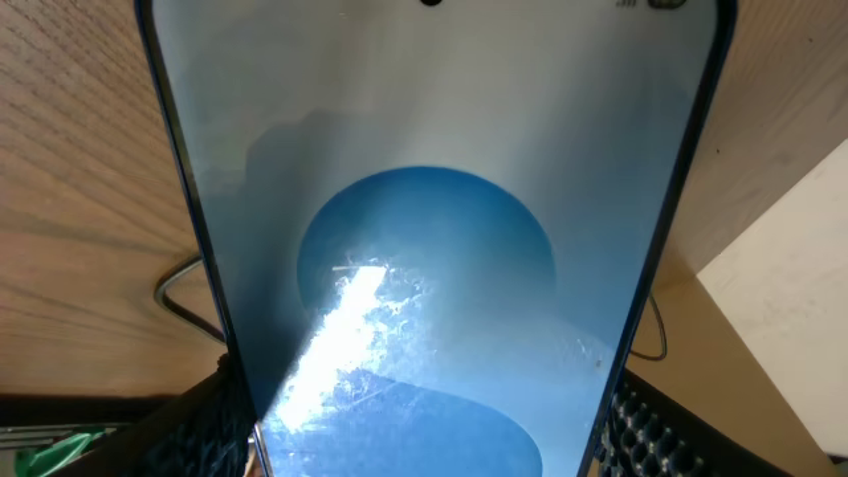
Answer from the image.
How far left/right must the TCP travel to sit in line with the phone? right by 0.2 centimetres
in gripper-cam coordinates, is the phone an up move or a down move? up
